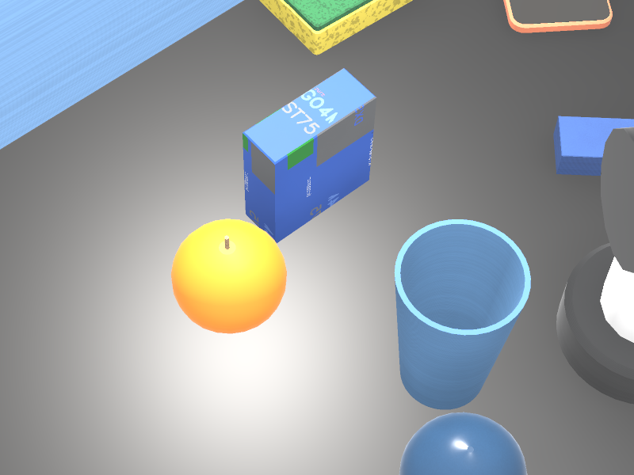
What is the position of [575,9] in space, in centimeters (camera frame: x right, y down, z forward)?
(17.7, -15.7, 92.7)

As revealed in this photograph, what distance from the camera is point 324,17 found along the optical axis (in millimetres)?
887

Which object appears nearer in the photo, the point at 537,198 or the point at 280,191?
the point at 280,191

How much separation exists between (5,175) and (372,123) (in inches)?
9.24

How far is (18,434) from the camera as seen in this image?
75.2 cm

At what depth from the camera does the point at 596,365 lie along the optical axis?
75.3 centimetres

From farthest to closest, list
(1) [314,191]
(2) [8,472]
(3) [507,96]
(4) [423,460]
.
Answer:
(3) [507,96]
(1) [314,191]
(2) [8,472]
(4) [423,460]

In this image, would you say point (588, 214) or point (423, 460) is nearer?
point (423, 460)

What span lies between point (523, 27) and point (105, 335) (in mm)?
356

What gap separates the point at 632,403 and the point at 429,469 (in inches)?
5.87

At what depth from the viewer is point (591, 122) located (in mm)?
857

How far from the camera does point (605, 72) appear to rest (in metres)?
0.91

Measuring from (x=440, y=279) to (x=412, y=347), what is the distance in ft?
0.17

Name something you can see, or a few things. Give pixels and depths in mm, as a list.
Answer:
- cup [457, 295]: 757 mm

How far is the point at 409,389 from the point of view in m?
0.77

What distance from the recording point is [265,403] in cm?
76.6

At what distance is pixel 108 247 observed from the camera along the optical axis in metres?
0.82

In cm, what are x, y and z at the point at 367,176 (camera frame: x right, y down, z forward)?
(3.2, -3.8, 84.7)
